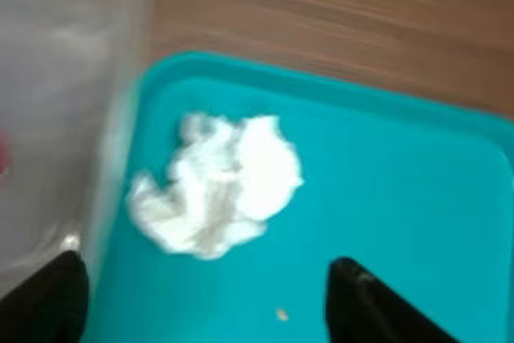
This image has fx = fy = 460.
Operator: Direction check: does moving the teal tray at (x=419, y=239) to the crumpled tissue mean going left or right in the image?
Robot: left
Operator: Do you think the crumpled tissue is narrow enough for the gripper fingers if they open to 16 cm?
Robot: Yes
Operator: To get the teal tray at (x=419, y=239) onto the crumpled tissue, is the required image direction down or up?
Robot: up
